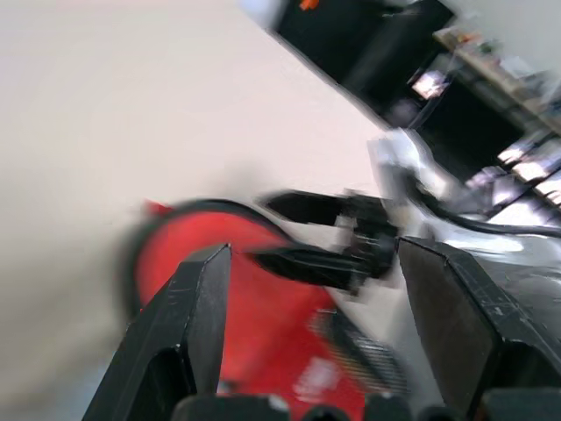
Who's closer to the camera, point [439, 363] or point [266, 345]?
point [439, 363]
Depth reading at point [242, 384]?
241 mm
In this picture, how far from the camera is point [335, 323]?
312 mm
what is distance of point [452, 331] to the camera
75 mm
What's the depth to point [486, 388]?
65 mm
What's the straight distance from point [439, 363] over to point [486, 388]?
14 mm
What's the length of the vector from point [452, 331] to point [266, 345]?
213 mm
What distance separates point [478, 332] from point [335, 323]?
257 mm
